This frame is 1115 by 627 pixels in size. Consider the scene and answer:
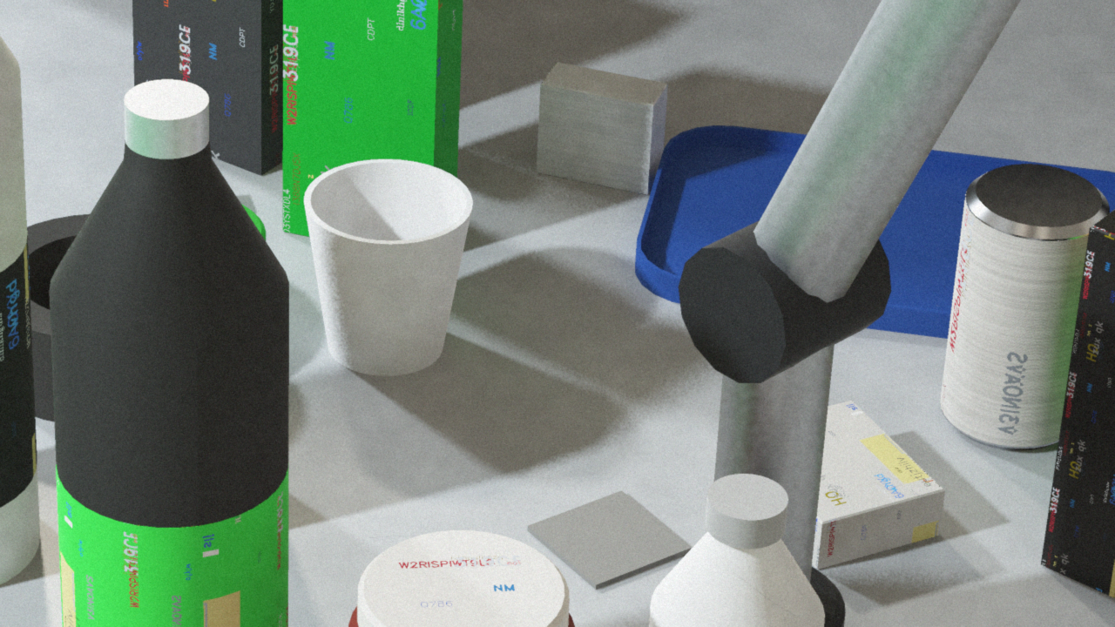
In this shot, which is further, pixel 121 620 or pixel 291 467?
pixel 291 467

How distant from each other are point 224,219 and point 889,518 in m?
0.42

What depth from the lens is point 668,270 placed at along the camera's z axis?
174.9 cm

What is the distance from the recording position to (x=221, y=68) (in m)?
1.80

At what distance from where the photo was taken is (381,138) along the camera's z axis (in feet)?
5.65

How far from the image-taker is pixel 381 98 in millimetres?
1711

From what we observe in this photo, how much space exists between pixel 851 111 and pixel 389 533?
0.36 metres

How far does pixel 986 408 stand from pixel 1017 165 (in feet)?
0.38

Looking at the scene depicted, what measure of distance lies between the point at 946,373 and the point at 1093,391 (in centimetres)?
15.1

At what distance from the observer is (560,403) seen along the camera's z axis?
1.65 meters

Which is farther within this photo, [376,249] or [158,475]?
[376,249]

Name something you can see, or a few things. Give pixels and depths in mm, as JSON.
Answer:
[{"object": "cup", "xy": [387, 260], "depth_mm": 1614}, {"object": "bottle", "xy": [171, 390], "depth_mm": 1251}]

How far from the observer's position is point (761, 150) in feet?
6.10

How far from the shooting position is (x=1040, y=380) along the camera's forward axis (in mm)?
1605

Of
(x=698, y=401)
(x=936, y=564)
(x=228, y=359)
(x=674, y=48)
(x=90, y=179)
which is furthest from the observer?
(x=674, y=48)

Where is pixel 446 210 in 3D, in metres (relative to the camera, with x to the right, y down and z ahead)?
(-0.053, -0.050, 1.668)

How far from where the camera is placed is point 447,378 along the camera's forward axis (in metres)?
1.66

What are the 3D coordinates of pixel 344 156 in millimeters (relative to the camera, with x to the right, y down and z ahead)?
(-106, -79, 1735)
